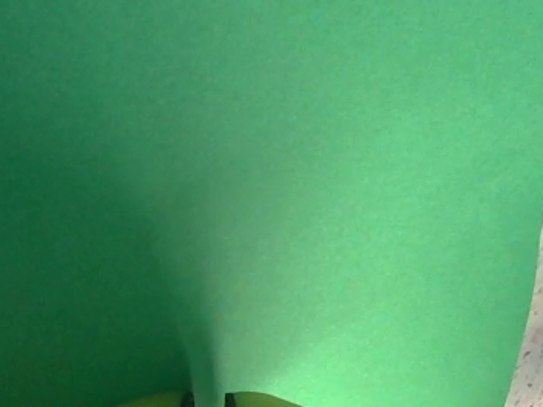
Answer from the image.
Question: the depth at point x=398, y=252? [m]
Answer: It's 0.102 meters away.

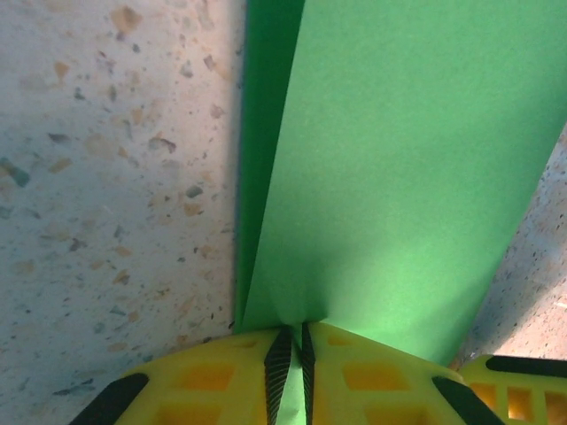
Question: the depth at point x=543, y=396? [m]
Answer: It's 0.114 meters away.

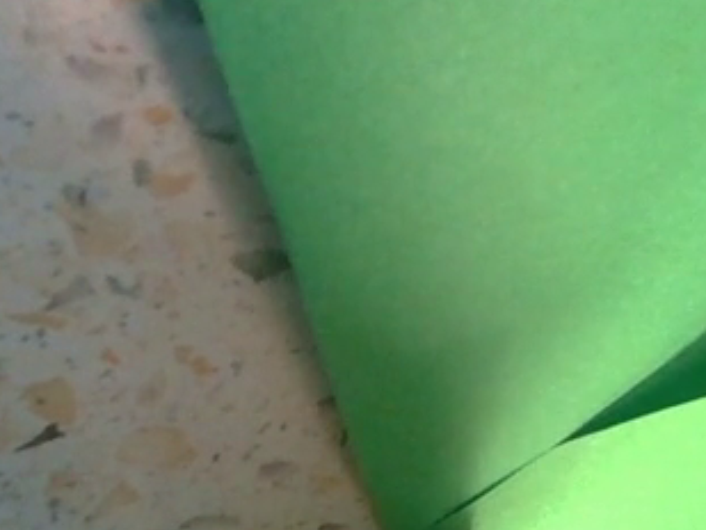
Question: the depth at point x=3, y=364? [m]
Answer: It's 0.062 meters away.

